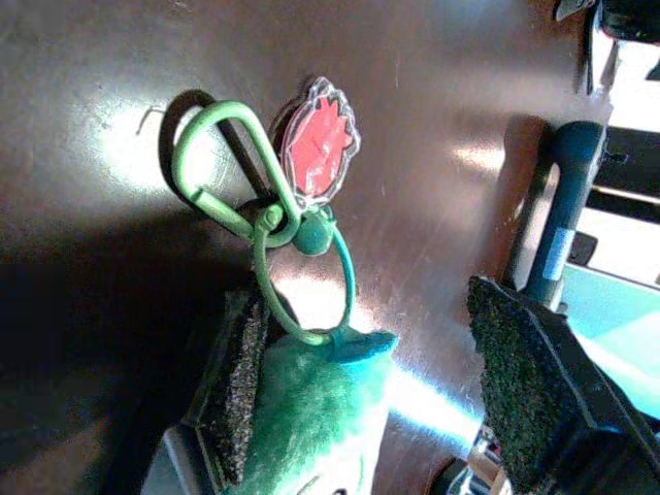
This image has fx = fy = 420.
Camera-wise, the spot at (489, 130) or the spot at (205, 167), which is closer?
spot at (205, 167)
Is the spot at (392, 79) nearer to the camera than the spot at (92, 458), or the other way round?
spot at (92, 458)
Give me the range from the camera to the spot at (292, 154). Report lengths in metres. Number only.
0.099
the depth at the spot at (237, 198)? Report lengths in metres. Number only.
0.094
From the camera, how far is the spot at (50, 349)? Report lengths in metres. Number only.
0.072
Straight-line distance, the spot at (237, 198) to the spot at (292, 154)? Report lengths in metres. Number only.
0.017
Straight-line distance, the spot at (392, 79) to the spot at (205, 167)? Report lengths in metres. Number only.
0.071
